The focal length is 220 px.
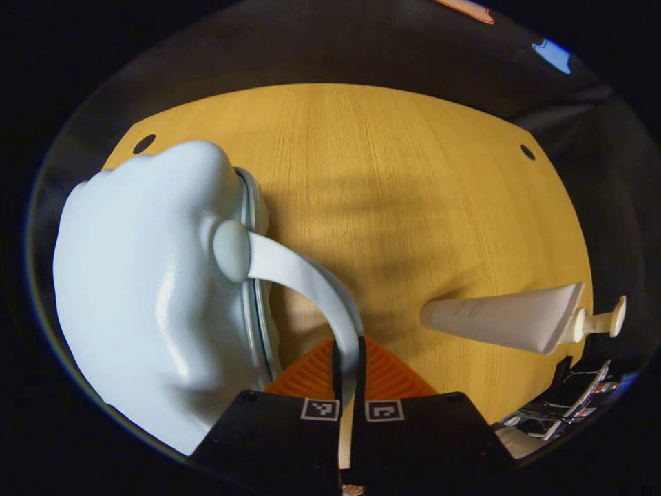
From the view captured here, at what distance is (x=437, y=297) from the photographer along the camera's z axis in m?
0.201

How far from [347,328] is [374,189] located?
17.0 cm

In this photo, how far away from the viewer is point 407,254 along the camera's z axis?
21.1 centimetres

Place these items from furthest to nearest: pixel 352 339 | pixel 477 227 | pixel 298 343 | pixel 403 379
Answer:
pixel 477 227, pixel 298 343, pixel 352 339, pixel 403 379

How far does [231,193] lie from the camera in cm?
12.0

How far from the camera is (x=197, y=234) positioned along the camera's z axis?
0.094 metres

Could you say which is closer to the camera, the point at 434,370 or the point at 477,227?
the point at 434,370

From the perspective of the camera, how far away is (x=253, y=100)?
0.857 ft

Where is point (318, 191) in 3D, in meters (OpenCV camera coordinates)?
(-0.013, -0.067, 0.222)

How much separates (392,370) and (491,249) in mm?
225

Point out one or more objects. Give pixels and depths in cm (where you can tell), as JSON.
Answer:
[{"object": "cream pump bottle", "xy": [506, 320], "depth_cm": 8.6}, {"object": "wooden table", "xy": [396, 172], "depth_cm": 23.7}, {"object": "pale blue hard-shell suitcase", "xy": [141, 289]}]

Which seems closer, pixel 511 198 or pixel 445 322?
pixel 445 322

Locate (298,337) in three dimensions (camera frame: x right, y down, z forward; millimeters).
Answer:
(-30, 90, 180)

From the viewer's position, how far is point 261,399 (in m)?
0.065

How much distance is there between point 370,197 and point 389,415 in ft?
0.703

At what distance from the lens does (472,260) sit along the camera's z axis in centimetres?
21.6

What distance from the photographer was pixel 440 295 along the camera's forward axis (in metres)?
0.202

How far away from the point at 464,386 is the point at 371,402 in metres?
0.214
